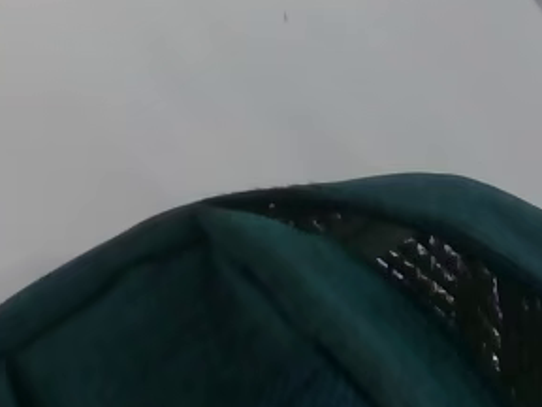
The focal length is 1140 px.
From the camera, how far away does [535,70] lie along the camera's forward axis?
0.81 meters

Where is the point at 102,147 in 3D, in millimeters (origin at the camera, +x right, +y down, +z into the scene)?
(-69, -23, 467)

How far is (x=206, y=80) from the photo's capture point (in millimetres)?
544

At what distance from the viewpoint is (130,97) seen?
498mm

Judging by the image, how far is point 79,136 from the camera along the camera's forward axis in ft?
1.51

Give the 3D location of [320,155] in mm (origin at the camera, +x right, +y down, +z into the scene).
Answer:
(25, -24, 572)

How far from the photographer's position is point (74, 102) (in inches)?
18.55

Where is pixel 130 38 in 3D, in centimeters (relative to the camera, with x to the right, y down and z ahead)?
(-6.4, -7.5, 52.3)

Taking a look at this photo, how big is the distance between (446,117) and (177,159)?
0.24 metres

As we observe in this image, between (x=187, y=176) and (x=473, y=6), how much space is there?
38.1cm

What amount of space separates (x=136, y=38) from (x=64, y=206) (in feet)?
0.40

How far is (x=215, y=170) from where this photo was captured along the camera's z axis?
19.97 inches

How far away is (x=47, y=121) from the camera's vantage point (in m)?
0.45

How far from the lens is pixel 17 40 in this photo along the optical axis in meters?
0.47

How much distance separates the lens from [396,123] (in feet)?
2.11

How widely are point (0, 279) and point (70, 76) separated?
120 millimetres
